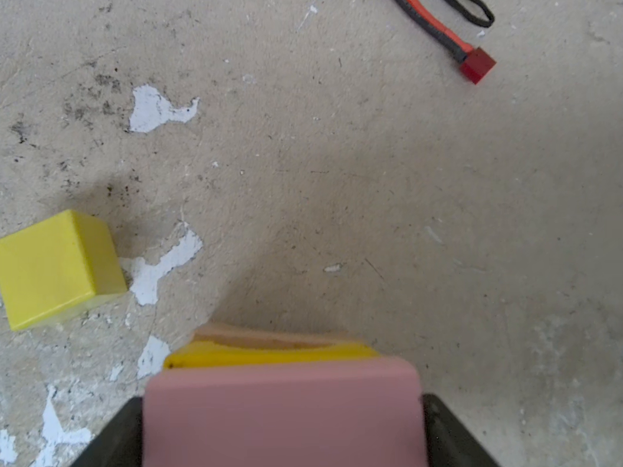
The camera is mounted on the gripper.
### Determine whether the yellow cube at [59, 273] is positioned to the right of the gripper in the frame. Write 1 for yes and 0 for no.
0

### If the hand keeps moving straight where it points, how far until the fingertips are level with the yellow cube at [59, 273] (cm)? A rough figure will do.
Roughly 5 centimetres.

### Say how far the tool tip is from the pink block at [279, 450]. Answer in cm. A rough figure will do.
Roughly 1 centimetre.

